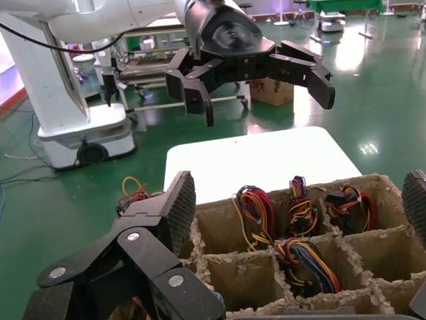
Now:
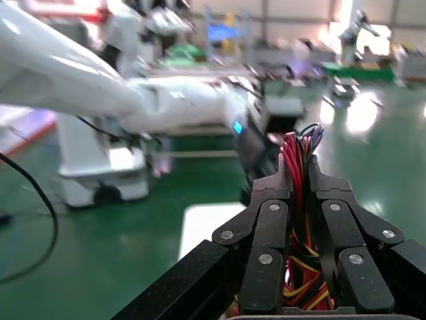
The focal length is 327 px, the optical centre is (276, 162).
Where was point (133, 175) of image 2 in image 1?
[117, 130]
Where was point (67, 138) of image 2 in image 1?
[38, 97]
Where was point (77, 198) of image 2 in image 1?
[61, 160]
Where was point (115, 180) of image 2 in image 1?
[98, 137]
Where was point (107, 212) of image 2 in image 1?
[95, 171]
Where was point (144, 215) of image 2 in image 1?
[134, 170]
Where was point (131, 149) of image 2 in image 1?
[111, 105]
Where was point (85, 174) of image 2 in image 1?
[64, 133]
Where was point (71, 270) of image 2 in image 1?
[67, 230]
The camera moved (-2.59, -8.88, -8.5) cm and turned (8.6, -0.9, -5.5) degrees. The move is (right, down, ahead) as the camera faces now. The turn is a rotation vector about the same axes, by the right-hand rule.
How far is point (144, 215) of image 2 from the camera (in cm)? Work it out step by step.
Match in image 1: (134, 170)
Lens distortion: small
Without the rotation = (134, 170) rotated by (-8.6, 0.9, 5.5) degrees = (136, 206)
Disparity in y = 206 − 215 = -9 px, too small to triangulate
Depth by eye ≈ 265.5 cm
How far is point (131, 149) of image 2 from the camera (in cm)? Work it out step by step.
Match in image 1: (111, 105)
Lens distortion: small
Without the rotation = (111, 105) rotated by (-8.6, 0.9, 5.5) degrees = (124, 140)
Disparity in y = 140 − 149 = -9 px, too small to triangulate
Depth by eye ≈ 299.5 cm
